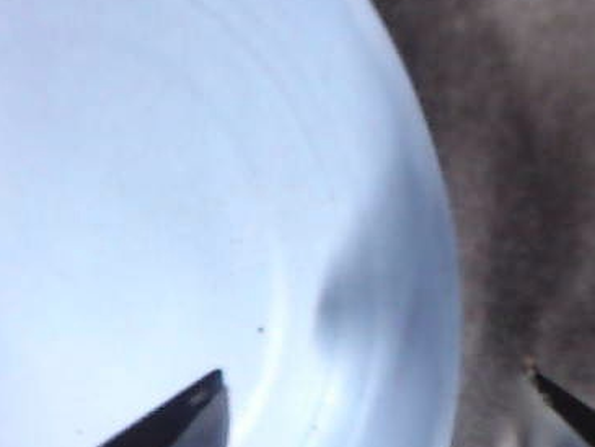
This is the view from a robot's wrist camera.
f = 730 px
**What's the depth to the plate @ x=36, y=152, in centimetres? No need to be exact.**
18 centimetres

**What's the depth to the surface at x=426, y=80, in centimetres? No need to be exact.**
14 centimetres

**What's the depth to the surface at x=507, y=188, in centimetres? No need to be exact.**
13 centimetres

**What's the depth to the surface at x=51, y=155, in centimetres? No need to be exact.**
18 centimetres

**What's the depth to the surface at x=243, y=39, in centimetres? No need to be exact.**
16 centimetres

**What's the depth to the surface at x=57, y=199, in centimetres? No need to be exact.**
18 centimetres

